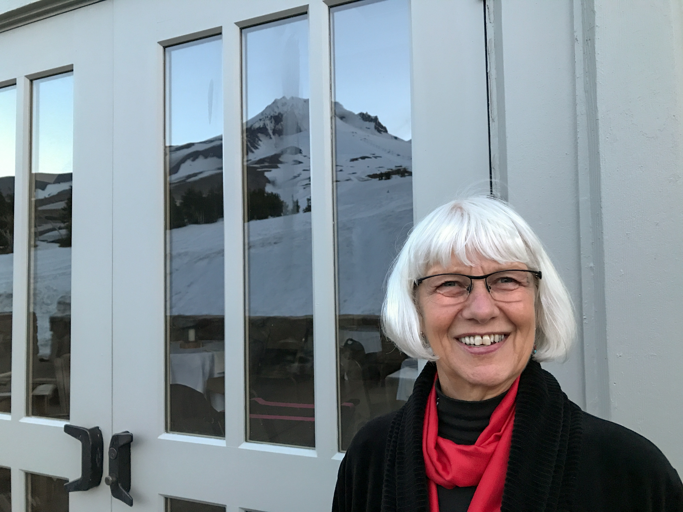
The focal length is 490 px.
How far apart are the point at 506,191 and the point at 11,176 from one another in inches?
58.9

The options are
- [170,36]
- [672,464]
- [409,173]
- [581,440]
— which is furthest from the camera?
[170,36]

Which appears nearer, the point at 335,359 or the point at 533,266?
the point at 533,266

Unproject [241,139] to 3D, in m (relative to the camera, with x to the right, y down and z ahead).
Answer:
(-0.26, -0.30, 1.26)

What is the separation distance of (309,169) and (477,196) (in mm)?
486

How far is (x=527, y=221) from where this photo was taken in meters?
0.95

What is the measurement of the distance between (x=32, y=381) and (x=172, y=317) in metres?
0.54

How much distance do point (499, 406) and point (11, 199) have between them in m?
1.57

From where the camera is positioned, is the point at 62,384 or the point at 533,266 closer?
the point at 533,266

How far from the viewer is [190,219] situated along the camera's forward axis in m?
1.31

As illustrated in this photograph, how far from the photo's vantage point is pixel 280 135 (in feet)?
4.05

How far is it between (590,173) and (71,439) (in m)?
1.44

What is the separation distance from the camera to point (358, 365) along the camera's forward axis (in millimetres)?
1145

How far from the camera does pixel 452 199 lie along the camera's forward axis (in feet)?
3.40

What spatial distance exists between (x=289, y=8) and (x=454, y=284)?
33.6 inches

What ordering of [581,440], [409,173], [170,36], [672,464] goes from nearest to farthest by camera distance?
[581,440]
[672,464]
[409,173]
[170,36]

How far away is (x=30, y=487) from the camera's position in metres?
1.42

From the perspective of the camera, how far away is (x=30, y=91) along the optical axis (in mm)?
1511

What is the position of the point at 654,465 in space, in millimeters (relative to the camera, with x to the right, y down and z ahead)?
(412, 276, 640)

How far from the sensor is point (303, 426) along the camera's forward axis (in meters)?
1.18

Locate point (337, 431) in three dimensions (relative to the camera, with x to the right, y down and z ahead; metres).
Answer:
(-0.01, 0.41, 1.13)

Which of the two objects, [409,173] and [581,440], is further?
[409,173]

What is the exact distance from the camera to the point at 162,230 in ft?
4.29
